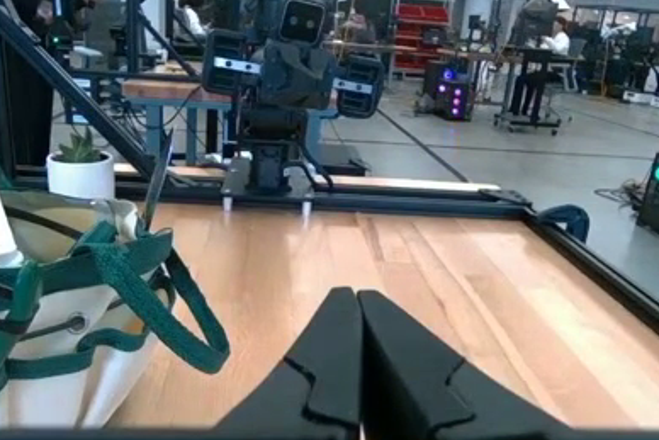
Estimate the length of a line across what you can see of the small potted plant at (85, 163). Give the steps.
Real size ~ 7.0 cm
Opposite edges: (48, 163), (112, 163)
Size in the image = 112 - 48 = 64 px
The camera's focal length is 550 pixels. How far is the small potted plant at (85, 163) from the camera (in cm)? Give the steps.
Depth = focal length * real size / size in the image = 550 * 7.0 / 64 = 60.2 cm
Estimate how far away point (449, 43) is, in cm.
490.1
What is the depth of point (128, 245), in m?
0.268
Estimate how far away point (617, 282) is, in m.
0.572
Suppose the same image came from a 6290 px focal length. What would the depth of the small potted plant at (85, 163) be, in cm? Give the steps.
Depth = focal length * real size / size in the image = 6290 * 7.0 / 64 = 688.0 cm
